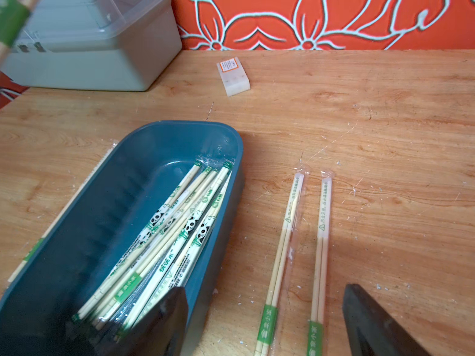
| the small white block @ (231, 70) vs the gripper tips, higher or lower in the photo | higher |
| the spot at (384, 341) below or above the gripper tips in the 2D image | below |
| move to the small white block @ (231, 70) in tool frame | 7.3 cm left; 8.5 cm up; 40.3 cm forward |
